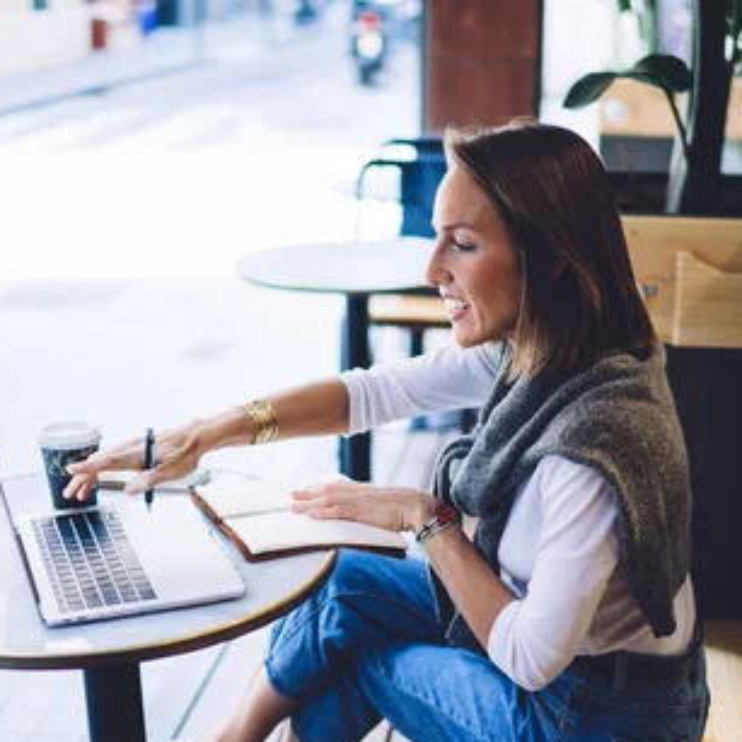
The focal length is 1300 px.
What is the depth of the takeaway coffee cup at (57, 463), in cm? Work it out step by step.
Edges: (69, 421), (69, 509)
Actual size ≈ 12.5 cm
Size in pixels = 509 − 421 = 88 px
Distance = focal length × actual size / size in pixels = 1300 × 12.5 / 88 = 184.7 cm
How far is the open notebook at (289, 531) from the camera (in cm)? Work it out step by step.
Edges: (198, 507), (408, 541)
Actual size ≈ 29.3 cm
Size in pixels = √((408 − 198)² + (541 − 507)²) = 213 px
Distance = focal length × actual size / size in pixels = 1300 × 29.3 / 213 = 178.8 cm
